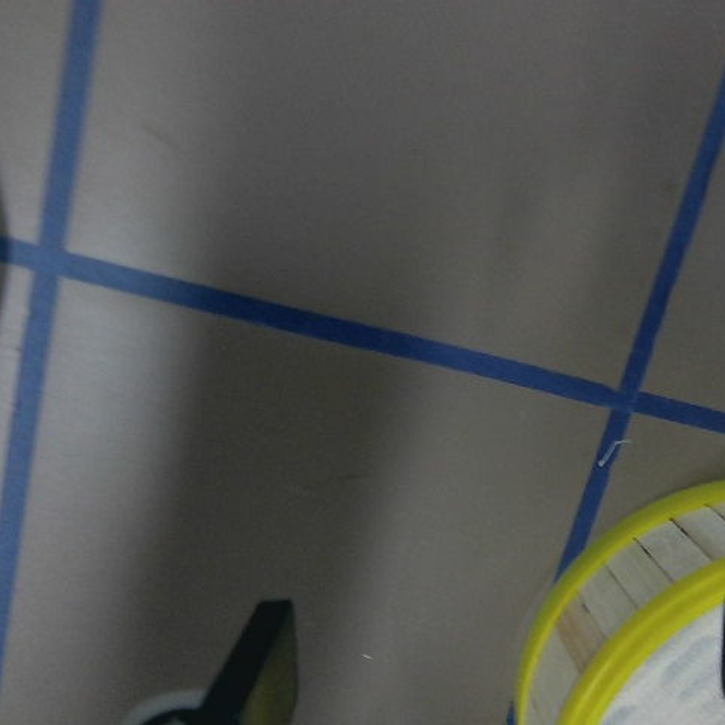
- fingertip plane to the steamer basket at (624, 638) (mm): 105
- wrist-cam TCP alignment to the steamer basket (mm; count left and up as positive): -55, -60
